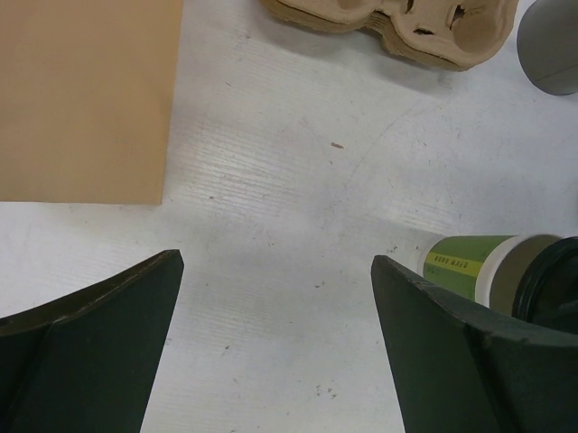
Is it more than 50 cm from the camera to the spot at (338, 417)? no
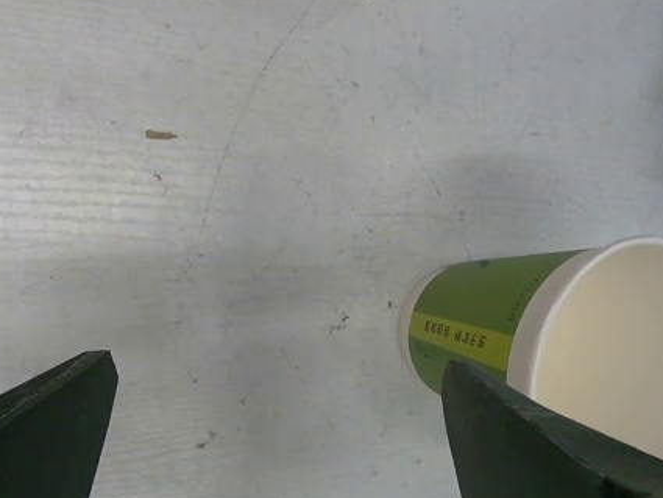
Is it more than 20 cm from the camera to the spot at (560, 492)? no
